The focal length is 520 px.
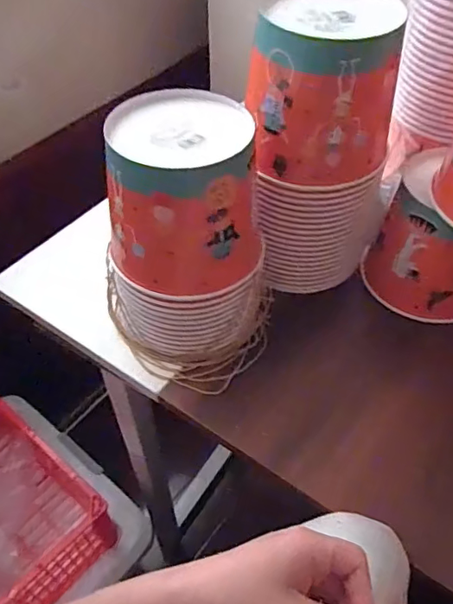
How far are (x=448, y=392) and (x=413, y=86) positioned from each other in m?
0.36

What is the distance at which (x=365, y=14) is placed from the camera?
0.51m

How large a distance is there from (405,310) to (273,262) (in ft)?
0.57

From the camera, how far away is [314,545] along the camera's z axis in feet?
0.94

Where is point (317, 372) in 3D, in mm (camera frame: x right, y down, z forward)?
(105, 82, 596)

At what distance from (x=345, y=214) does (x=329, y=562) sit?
0.42 m

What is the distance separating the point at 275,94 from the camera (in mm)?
504

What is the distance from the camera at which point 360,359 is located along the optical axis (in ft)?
1.98

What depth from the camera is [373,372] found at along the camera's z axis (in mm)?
586

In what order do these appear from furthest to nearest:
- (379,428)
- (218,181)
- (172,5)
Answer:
(172,5)
(379,428)
(218,181)

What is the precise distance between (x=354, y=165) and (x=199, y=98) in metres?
0.17

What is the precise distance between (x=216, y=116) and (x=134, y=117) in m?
0.07

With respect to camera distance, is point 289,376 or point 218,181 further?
point 289,376

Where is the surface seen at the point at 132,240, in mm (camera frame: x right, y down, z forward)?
(-89, -57, 502)

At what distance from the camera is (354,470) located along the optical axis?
502 mm

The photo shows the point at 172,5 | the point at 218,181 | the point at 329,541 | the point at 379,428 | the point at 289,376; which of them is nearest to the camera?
the point at 329,541

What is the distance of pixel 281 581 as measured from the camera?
275mm

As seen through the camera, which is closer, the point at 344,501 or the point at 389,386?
the point at 344,501

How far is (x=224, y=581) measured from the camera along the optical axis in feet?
0.92

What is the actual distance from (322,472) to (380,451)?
66mm

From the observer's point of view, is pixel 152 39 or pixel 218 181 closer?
pixel 218 181

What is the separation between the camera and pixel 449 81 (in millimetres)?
601

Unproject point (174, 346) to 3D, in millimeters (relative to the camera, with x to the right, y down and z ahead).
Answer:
(-58, 50, 573)
